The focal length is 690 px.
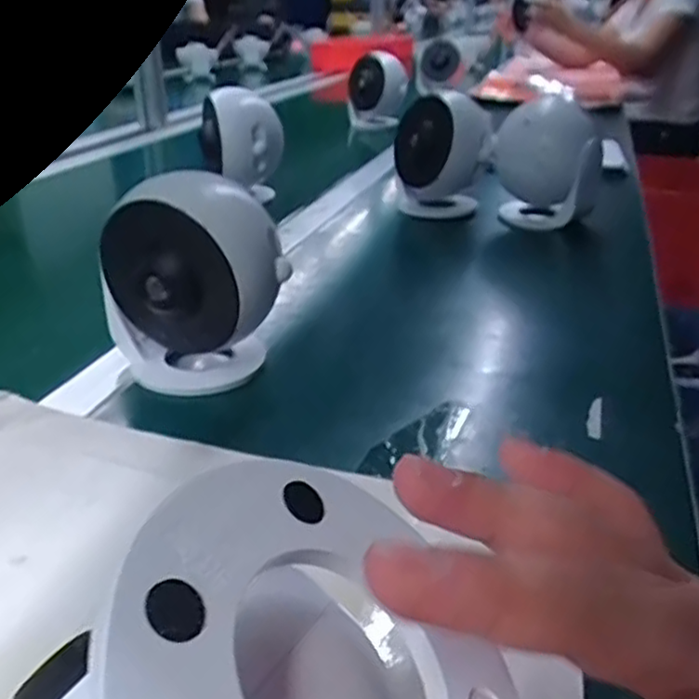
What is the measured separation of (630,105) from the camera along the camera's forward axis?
187.2 centimetres

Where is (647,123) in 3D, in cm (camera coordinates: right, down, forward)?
(84.6, -64.3, 197.0)

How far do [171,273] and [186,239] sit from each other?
1.09 inches

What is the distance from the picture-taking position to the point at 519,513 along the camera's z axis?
140 mm

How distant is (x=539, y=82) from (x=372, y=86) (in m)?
0.73

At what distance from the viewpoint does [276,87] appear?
6.347ft

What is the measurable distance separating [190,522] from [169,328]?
33.2cm

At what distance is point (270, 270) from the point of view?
435mm

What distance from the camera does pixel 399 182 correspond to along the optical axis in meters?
0.80

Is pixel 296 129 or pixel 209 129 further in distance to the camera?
pixel 296 129

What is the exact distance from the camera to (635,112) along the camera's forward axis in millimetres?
1917

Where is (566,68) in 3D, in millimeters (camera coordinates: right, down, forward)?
(592, -767, 1893)

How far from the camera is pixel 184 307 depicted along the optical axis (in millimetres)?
435

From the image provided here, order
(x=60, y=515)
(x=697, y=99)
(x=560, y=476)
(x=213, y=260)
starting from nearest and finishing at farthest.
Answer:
(x=560, y=476), (x=60, y=515), (x=213, y=260), (x=697, y=99)

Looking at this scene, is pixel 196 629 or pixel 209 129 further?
pixel 209 129

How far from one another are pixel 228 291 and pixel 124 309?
89 millimetres

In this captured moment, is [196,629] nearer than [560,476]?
Yes

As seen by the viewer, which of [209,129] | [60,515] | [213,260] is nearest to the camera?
[60,515]

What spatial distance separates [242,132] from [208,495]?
700mm

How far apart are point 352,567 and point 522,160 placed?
669mm

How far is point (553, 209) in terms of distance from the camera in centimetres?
76.9

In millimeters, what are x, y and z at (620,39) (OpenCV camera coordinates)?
(644, -737, 1649)

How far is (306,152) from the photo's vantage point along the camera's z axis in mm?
1982
